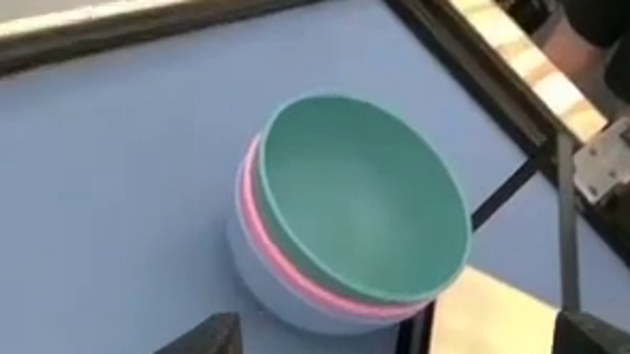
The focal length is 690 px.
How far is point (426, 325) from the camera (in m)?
0.473
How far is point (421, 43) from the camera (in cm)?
74.4
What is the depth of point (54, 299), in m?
0.387
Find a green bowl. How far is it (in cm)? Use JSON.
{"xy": [357, 188], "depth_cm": 48.1}
